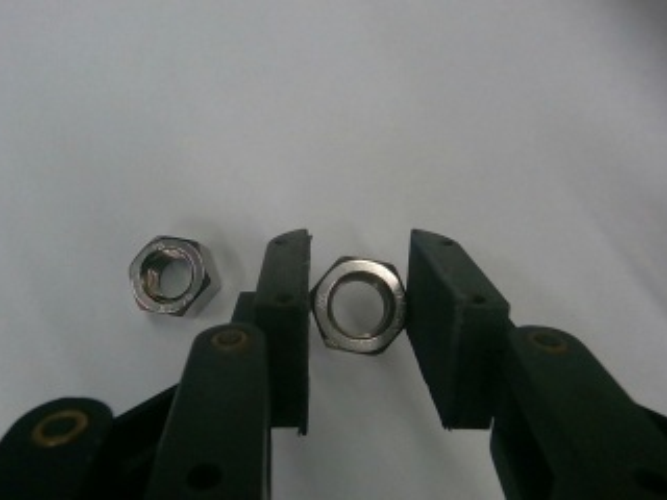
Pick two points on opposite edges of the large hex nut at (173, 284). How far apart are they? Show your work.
Real span ≈ 1.9 cm
Endpoints: (169, 312), (181, 240)
Apparent span = √((181 - 169)² + (312 - 240)²) = 73 px
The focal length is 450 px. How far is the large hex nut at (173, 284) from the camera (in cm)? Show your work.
Distance = focal length × real span / apparent span = 450 × 1.9 / 73 = 11.7 cm
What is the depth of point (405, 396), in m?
0.122
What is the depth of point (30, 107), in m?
0.144
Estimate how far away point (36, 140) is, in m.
0.142
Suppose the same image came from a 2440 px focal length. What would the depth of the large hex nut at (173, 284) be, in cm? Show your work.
Distance = focal length × real span / apparent span = 2440 × 1.9 / 73 = 63.5 cm
